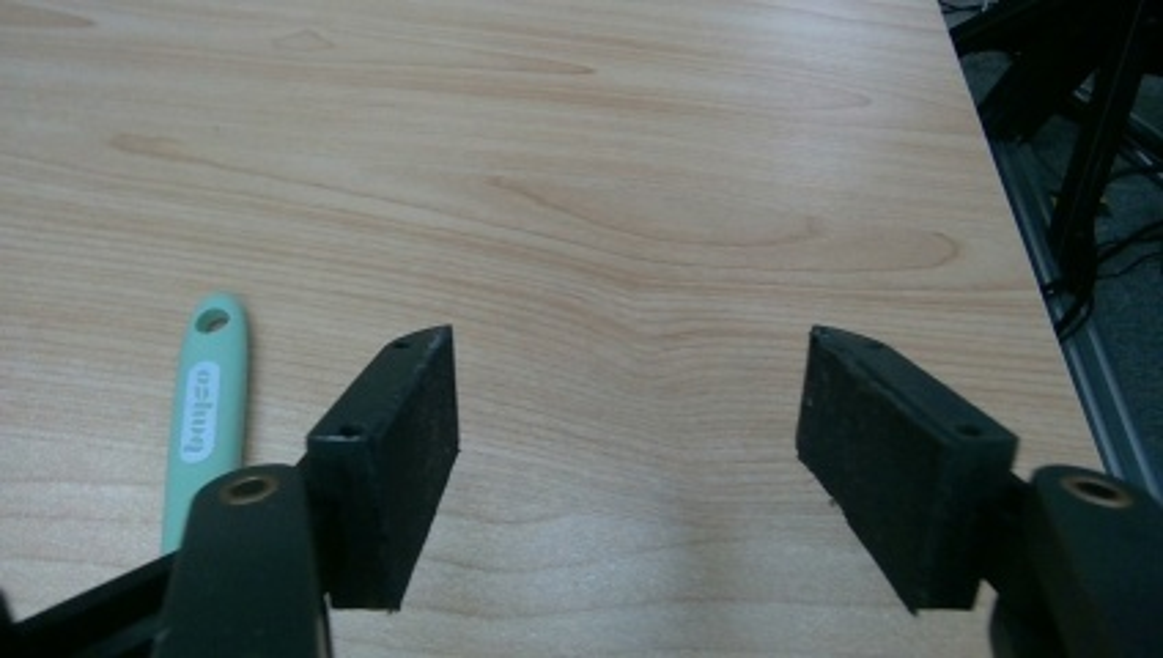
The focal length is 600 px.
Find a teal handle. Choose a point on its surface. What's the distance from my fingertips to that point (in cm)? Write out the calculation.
Where the fingertips would meet: pixel (627, 363), depth ≈ 11.2 cm
Teal handle: pixel (207, 420), depth ≈ 12.9 cm
Ahead = object depth - fingertip depth = 12.9 - 11.2 = 1.7 cm
Right of the fingertips ≈ -9.0 cm
Down from the fingertips ≈ 1.4 cm
Total distance = √(ahead² + right² + down²) = √(1.7² + (-9.0)² + 1.4²) = 9.3 cm
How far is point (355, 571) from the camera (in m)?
0.070
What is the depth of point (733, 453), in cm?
13.9
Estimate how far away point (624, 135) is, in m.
0.191
